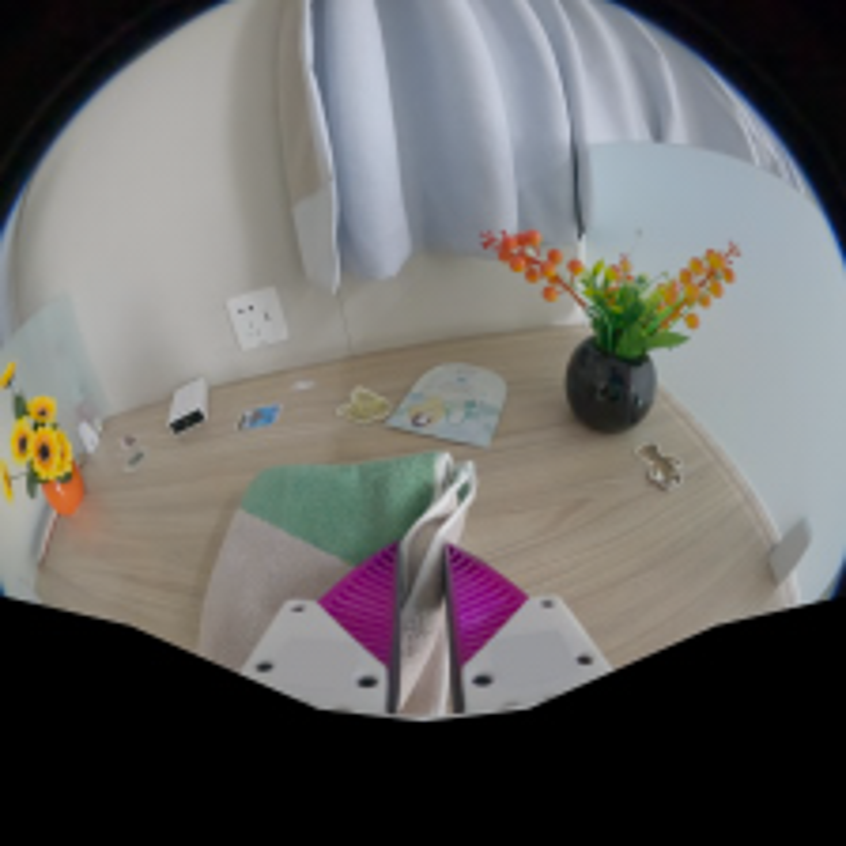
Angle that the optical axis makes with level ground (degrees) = 39 degrees
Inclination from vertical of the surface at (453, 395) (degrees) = 89 degrees
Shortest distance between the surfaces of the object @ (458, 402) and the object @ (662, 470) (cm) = 15.6 centimeters
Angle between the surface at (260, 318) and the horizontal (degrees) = 88 degrees
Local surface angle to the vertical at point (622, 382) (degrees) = 29 degrees
